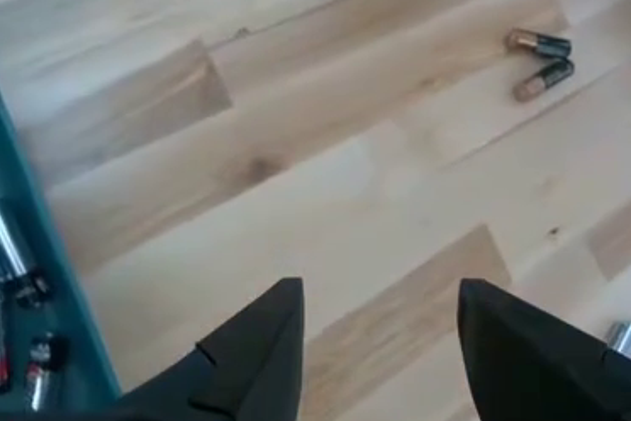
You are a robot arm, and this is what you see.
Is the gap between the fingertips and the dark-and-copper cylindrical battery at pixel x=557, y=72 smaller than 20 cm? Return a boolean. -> False
